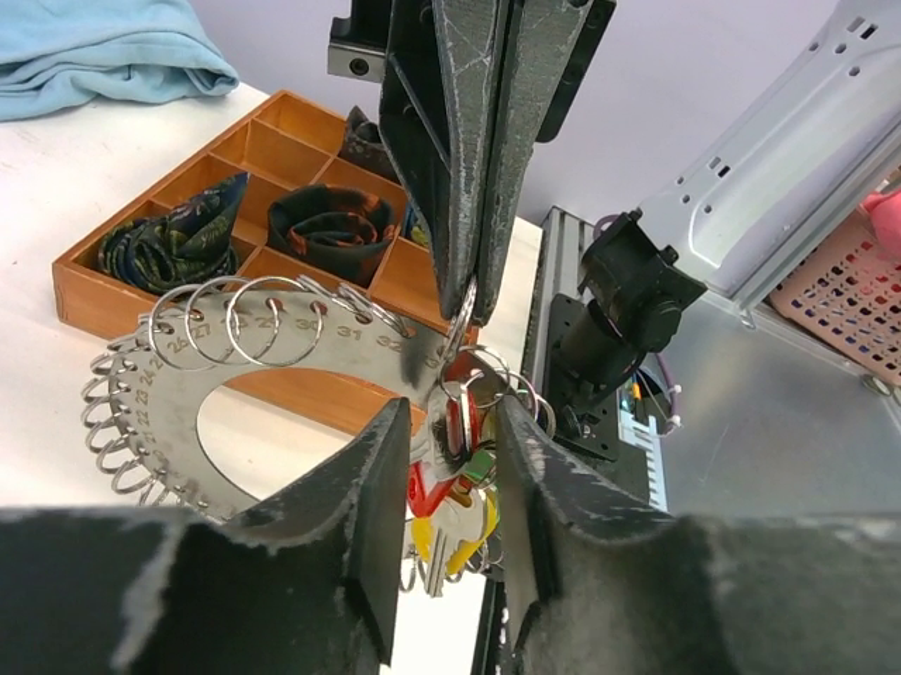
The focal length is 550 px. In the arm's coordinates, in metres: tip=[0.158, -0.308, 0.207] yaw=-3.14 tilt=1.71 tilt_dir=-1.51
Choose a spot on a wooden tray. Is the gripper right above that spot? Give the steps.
Wooden tray: at (289, 139)
Where the gripper would land: (450, 407)
Error right in the image ≈ -0.112 m
Error up in the image ≈ 0.405 m
Image right, in the arm's axes = (cos(yaw), sin(yaw)) = (cos(-3.14), sin(-3.14)) = (-1.000, -0.002)
Image up, in the arm's axes = (-sin(yaw), cos(yaw)) = (0.002, -1.000)
Move = error right × image right + error up × image up = -0.112 × (-1.000, -0.002) + 0.405 × (0.002, -1.000) = (0.113, -0.405) m
New position = tip + move = (0.158, -0.308) + (0.113, -0.405) = (0.271, -0.713) m
Distance to move = √(0.113² + (-0.405)²) = 0.420 m
Lined up (within 0.02 m)? 0.420 ≥ 0.02, so no
